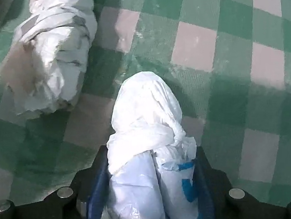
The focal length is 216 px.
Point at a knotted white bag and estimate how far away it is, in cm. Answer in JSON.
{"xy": [149, 152], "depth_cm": 9.2}
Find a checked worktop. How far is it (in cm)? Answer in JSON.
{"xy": [264, 47], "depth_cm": 15.2}
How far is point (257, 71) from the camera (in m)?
0.15
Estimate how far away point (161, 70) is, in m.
0.15
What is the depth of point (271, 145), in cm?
13.6
